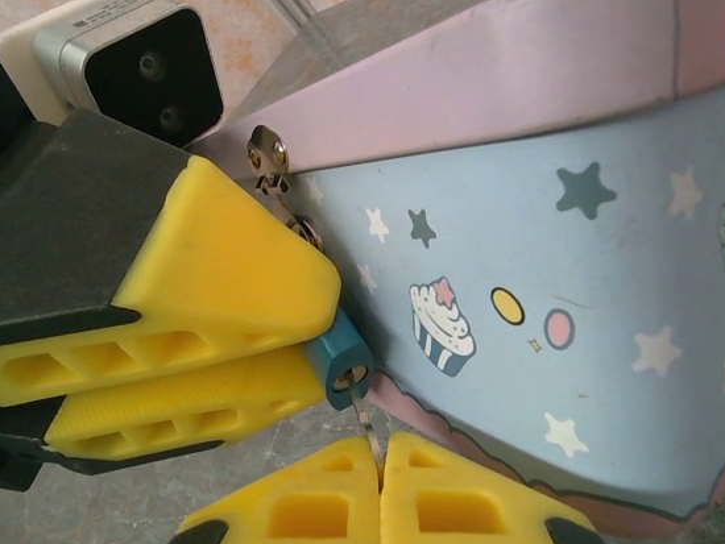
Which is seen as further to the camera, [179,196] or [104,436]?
[104,436]

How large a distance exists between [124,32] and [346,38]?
49.8 centimetres

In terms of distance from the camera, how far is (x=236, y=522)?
0.065 metres

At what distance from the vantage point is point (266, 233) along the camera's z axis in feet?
0.335

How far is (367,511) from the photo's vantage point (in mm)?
66

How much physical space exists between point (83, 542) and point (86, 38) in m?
0.318

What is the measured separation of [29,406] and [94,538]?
0.902 ft

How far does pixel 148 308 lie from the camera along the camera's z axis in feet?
0.277

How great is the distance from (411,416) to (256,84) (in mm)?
705

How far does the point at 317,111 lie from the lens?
0.095 m

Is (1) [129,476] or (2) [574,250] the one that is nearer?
(2) [574,250]

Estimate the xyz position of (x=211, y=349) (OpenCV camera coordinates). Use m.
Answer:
(-0.028, 0.014, 0.096)

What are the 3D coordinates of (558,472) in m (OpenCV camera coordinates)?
(0.031, 0.032, 0.081)

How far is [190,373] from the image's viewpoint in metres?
0.108

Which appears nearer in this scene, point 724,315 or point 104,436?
point 724,315

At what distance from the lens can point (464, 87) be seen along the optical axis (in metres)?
0.064

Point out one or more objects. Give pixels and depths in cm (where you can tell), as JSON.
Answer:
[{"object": "pale blue cartoon tin", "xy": [589, 285], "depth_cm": 6.4}, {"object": "key", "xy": [364, 416]}]

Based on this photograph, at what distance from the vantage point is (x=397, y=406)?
4.61 inches
